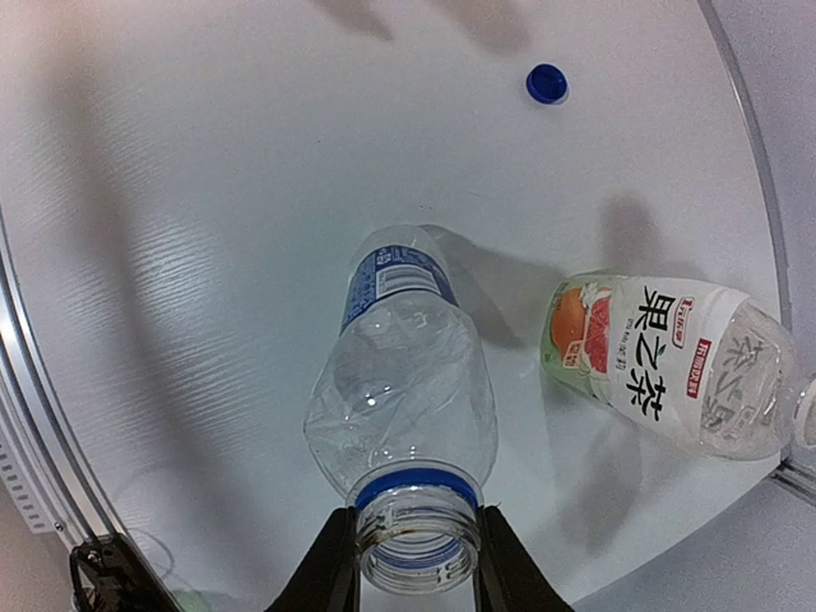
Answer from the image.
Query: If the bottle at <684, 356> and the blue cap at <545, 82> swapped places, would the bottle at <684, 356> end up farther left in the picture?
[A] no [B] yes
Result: [B] yes
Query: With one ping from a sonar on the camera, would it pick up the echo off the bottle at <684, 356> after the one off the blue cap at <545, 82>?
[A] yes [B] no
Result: [B] no
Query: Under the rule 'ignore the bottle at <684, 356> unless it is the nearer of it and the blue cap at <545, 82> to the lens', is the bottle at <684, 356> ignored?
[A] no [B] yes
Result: [A] no
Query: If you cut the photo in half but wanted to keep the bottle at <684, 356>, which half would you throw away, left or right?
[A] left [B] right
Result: [A] left
